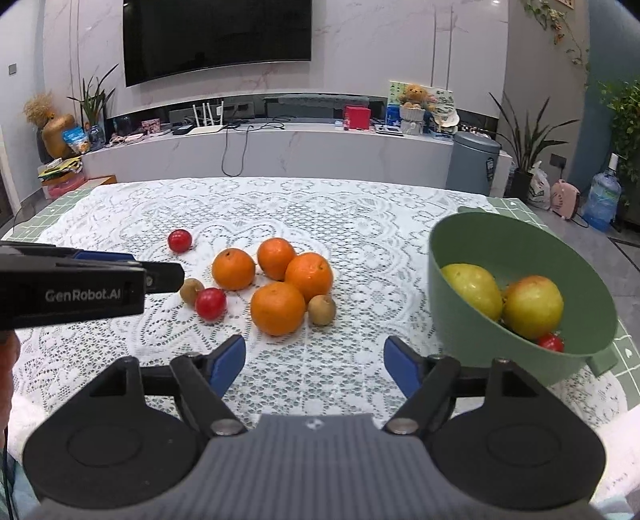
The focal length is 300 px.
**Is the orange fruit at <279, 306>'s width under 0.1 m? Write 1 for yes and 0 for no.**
1

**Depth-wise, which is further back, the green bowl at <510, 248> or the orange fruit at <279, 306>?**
green bowl

